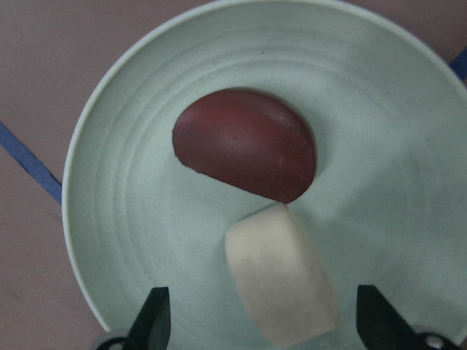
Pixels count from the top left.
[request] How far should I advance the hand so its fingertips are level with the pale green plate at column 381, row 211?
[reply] about 0.9 centimetres
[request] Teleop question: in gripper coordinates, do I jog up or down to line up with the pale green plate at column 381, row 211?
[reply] up
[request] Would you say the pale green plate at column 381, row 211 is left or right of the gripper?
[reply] right
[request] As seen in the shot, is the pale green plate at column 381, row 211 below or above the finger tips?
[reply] above
